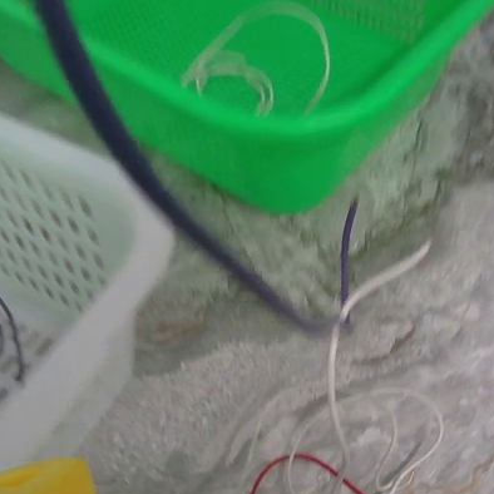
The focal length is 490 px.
- Which side should I shove the white basket at column 50, row 251 from, right or left, so it slides out of the frame across the more distant side edge?
= left
- If the robot turned its wrist camera as little as possible so that the white basket at column 50, row 251 just slipped out of view, would it turn left or right?
= right
